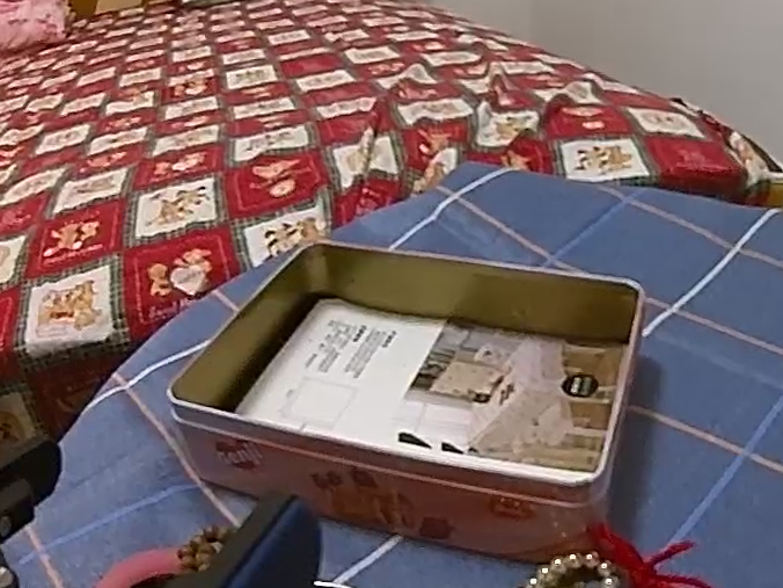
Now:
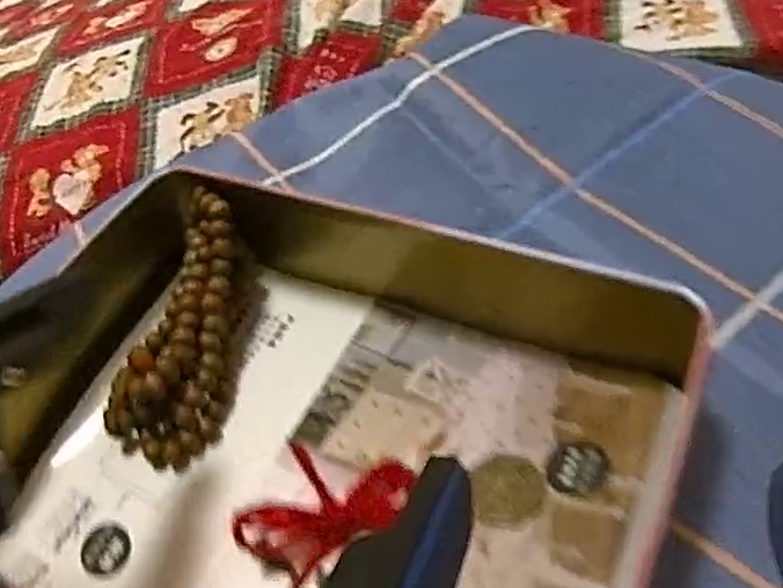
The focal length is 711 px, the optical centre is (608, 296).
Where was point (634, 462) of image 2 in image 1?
[610, 379]
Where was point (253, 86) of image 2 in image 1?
[315, 212]
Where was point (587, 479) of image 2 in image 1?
[586, 389]
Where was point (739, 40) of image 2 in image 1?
[648, 171]
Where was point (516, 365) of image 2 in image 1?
[537, 345]
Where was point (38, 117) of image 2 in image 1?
[140, 230]
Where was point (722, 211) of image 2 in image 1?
[645, 267]
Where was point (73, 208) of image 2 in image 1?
[190, 290]
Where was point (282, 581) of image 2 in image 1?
[420, 451]
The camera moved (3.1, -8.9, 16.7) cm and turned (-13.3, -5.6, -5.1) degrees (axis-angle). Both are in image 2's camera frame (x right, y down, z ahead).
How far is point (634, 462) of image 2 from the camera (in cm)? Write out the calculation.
In image 1: (610, 379)
Lens distortion: small
Without the rotation = (610, 379) rotated by (13.3, 5.6, 5.1) degrees = (680, 216)
Shift in y = 216 - 462 = -246 px
Pixels from centre = 216 - 296 = -80 px
Depth = (focal length × move down - pixels from centre × move ahead) / shift = (711 × (-8.9) - (-80) × 16.7) / (-246) = (-6327.9 - (-1336)) / (-246) = -4991.9 / (-246) = 20.3 cm
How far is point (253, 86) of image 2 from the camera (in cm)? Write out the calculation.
In image 1: (315, 212)
Lens distortion: too large to triangulate
Depth by eye ≈ 35.4 cm
